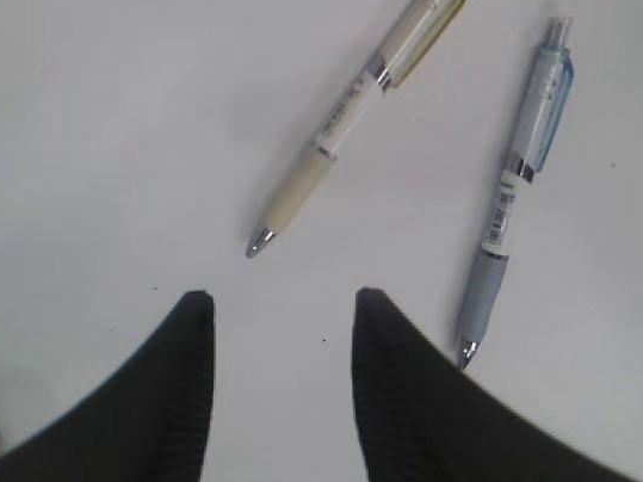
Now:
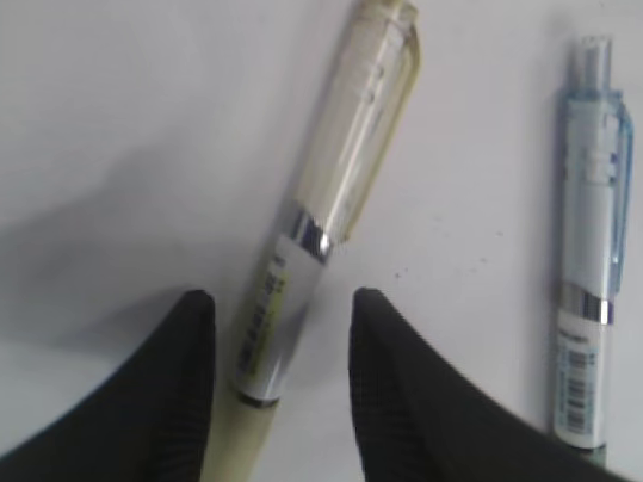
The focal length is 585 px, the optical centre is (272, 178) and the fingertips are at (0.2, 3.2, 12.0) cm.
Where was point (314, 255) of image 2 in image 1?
[378, 83]
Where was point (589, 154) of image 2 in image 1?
[543, 80]
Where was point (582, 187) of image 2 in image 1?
[534, 98]
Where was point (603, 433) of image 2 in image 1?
[507, 249]
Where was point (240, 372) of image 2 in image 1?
[321, 135]
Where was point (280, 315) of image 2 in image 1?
[353, 111]
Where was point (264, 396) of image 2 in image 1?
[330, 151]
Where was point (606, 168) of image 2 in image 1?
[549, 89]
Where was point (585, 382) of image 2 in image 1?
[505, 212]
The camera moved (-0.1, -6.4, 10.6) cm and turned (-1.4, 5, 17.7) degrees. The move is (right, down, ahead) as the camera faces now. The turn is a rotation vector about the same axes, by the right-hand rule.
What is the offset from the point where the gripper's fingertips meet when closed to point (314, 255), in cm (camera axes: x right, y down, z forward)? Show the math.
Match in image 1: (378, 83)
Lens distortion: small
Without the rotation = (378, 83) rotated by (1.4, -5, -17.7) degrees = (291, 50)
Parallax in y = 50 − 255 = -205 px
Pixels from centre = 50 − 178 = -128 px
Depth = (focal length × move down − pixels from centre × move ahead) / parallax = (585 × (-6.4) − (-128) × 10.6) / (-205) = (-3744 − (-1356.8)) / (-205) = -2387.2 / (-205) = 11.6 cm
Right of the camera = (x − centre x) × depth / focal length = (314 − 272) × 11.6 / 585 = 0.8 cm
Down from the camera = (y − centre y) × depth / focal length = (255 − 178) × 11.6 / 585 = 1.5 cm
From the fingertips = (right, down, depth) − fingertips = (0.8, 1.5, 11.6) − (0.2, 3.2, 12.0) = (0.6, -1.7, -0.4) cm
Between the fingers? maybe
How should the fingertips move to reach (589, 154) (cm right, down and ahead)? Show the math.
Match in image 1: (543, 80)
Lens distortion: small
Without the rotation = (543, 80) rotated by (1.4, -5, -17.7) degrees = (442, 1)
Parallax in y = 1 − 154 = -153 px
Pixels from centre = 1 − 178 = -177 px
Depth = (focal length × move down − pixels from centre × move ahead) / parallax = (585 × (-6.4) − (-177) × 10.6) / (-153) = (-3744 − (-1876.2)) / (-153) = -1867.8 / (-153) = 12.2 cm
Right of the camera = (x − centre x) × depth / focal length = (589 − 272) × 12.2 / 585 = 6.6 cm
Down from the camera = (y − centre y) × depth / focal length = (154 − 178) × 12.2 / 585 = -0.5 cm
From the fingertips = (right, down, depth) − fingertips = (6.6, -0.5, 12.2) − (0.2, 3.2, 12.0) = (6.4, -3.7, 0.2) cm
Between the fingers? no
